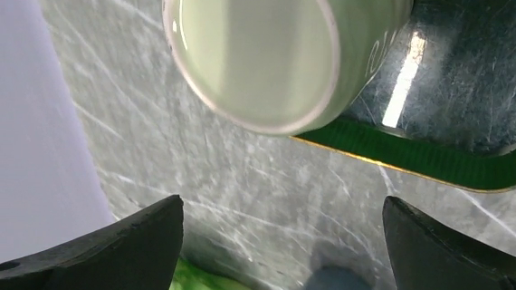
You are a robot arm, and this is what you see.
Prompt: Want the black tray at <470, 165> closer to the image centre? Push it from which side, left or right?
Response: right

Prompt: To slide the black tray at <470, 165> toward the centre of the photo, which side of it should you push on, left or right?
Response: right

